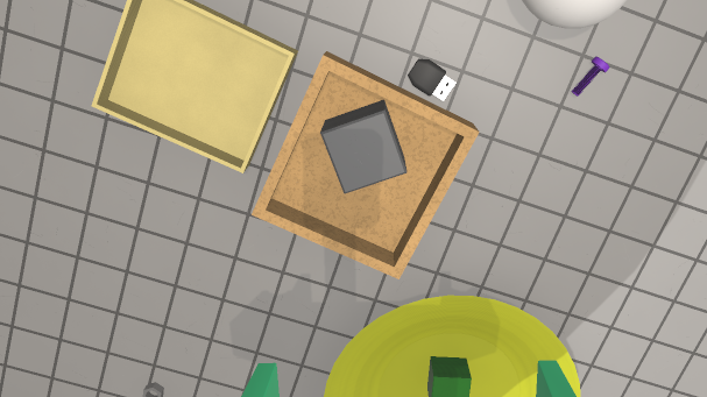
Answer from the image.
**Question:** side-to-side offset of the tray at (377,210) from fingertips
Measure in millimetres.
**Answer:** Left: 17mm

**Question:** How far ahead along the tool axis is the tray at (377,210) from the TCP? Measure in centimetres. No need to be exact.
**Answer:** ~24cm

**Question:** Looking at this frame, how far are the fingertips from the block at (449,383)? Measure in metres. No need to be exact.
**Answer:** ~0.26m

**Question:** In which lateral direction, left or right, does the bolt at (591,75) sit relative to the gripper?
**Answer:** Right

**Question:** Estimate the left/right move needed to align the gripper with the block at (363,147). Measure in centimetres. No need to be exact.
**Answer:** Left: 2cm

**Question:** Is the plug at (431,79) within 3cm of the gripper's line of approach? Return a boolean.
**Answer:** False

